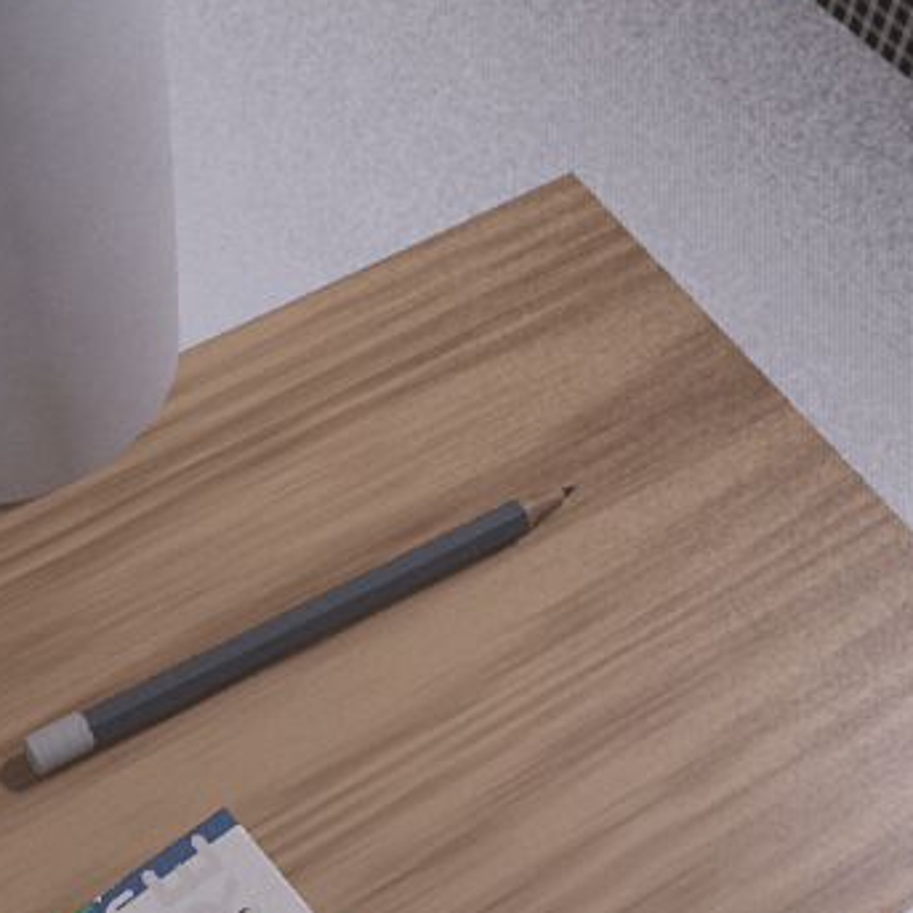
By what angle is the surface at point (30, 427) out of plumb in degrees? 2
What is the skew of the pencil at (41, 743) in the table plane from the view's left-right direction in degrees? 33
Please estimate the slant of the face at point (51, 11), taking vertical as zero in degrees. 0
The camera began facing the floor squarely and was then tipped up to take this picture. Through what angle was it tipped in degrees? 36
